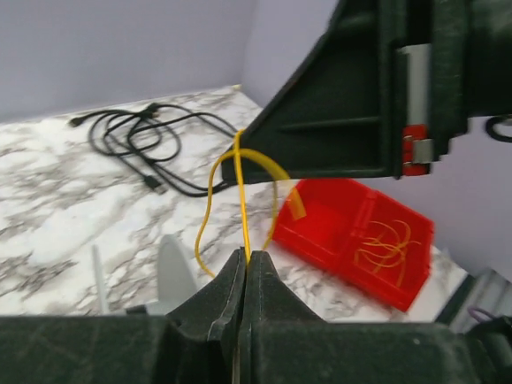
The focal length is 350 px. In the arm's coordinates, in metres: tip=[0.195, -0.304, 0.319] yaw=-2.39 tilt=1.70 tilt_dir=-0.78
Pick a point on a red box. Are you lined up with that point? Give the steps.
Red box: pixel (354, 230)
Going straight down, the gripper lands: below the image
Gap right in the image ≈ 0.204 m
Gap up in the image ≈ 0.279 m
Image right, in the arm's axes = (cos(yaw), sin(yaw)) = (cos(-2.39), sin(-2.39)) = (-0.731, -0.683)
Image up, in the arm's axes = (-sin(yaw), cos(yaw)) = (0.683, -0.731)
Move = gap right · image right + gap up · image up = 0.204 · (-0.731, -0.683) + 0.279 · (0.683, -0.731) = (0.041, -0.343) m
Target = tip + move = (0.195, -0.304) + (0.041, -0.343) = (0.236, -0.647) m
Distance to move = √(0.041² + (-0.343)²) = 0.345 m
Lined up (within 0.02 m)? 0.345 ≥ 0.02, so no
